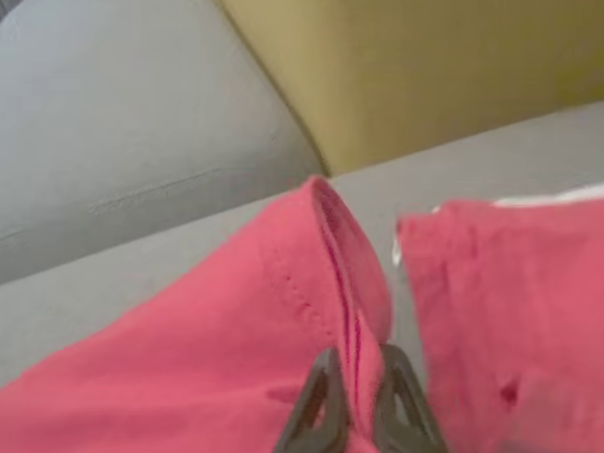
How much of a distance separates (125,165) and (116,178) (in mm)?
17

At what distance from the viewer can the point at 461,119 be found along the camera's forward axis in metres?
0.45

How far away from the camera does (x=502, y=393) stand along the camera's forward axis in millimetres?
116

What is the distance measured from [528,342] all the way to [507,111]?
370mm

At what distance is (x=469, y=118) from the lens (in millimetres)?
447

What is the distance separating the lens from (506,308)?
0.445 feet

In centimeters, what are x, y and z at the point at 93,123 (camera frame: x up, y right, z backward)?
(10.2, -21.2, -57.5)

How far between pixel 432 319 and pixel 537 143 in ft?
0.77

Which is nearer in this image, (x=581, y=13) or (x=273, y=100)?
(x=581, y=13)

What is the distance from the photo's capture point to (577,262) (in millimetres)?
140

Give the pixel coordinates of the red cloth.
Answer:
(334, 250)

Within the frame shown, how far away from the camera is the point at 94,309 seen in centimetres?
26.5

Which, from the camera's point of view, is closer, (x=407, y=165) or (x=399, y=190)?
(x=399, y=190)

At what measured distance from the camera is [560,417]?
101 mm

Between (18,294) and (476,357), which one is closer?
(476,357)

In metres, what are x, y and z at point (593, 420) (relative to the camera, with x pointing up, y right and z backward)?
(-0.041, 0.063, -0.101)

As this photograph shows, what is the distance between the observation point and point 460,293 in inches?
5.73

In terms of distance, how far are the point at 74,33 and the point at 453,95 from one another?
2.594 ft
